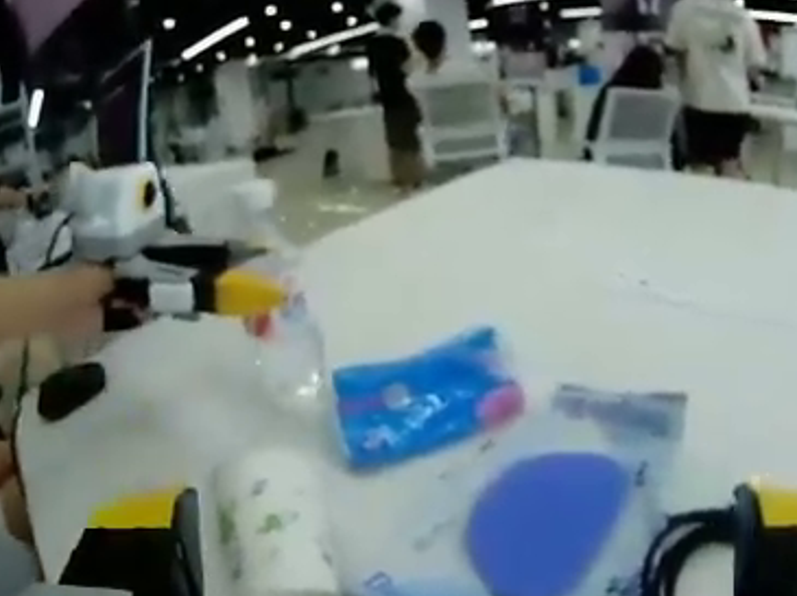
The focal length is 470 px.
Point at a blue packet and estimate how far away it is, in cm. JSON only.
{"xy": [402, 409], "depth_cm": 31.3}
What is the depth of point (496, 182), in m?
0.950
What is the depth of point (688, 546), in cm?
19.1
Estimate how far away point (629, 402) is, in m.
0.282
